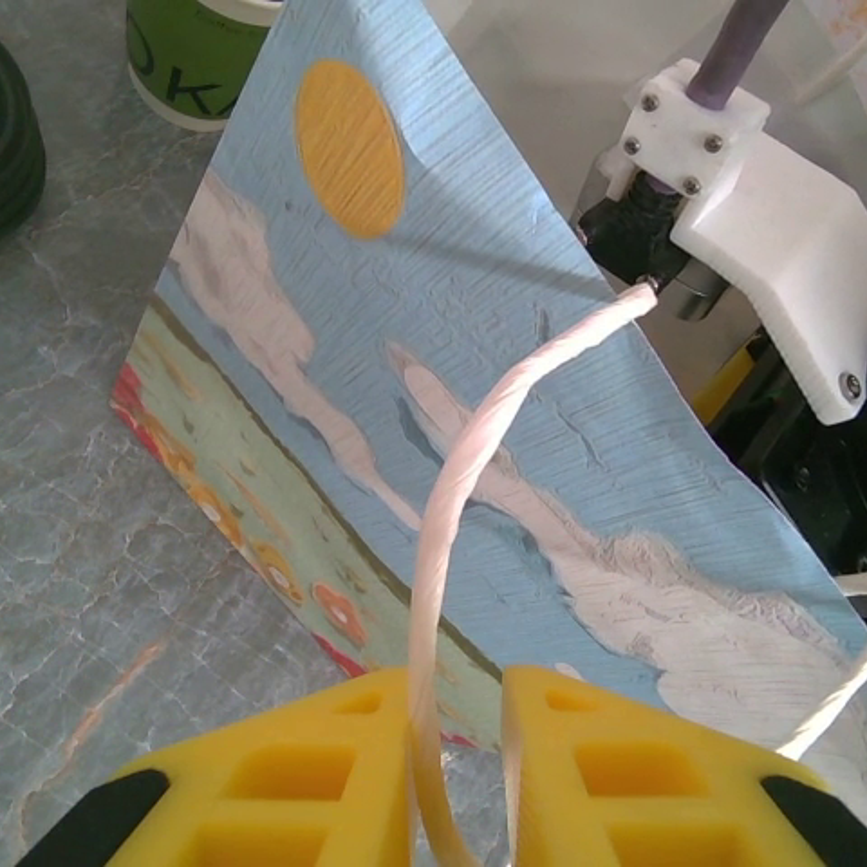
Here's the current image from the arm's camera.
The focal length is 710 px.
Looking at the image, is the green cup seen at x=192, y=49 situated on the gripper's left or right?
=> left
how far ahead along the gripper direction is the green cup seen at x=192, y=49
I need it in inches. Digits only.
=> 11.2
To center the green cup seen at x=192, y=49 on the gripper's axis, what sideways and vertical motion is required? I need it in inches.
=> left by 4.8, then up by 3.5
